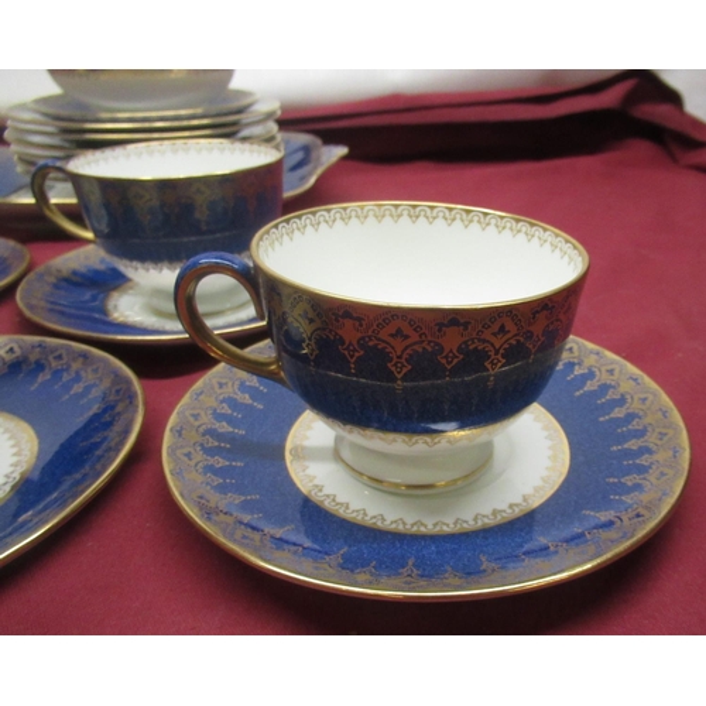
the depth at the saucer seen at (x=429, y=562)?
[1] 26.7 in
[2] 12.3 in
Answer: 2
how far away is the second teacup seen at (x=170, y=208) from the camera in this shot
[1] 10.1 in
[2] 17.1 in
[3] 6.0 in
Answer: 2
From the camera, how far is the surface at (x=84, y=453)?
[1] 8.2 in
[2] 14.2 in
Answer: 2
How far off is the stacked plate seen at (x=115, y=129) from whoever took this picture?
[1] 41.3 in
[2] 21.9 in
Answer: 2
As seen in the photo, which lies farther from the camera: the surface at (x=208, y=218) or the surface at (x=554, y=315)?
[1] the surface at (x=208, y=218)
[2] the surface at (x=554, y=315)
Answer: 1
Let me know the depth of the surface at (x=616, y=533).
[1] 12.4 in
[2] 7.6 in
[3] 20.1 in
[4] 32.7 in
Answer: 1
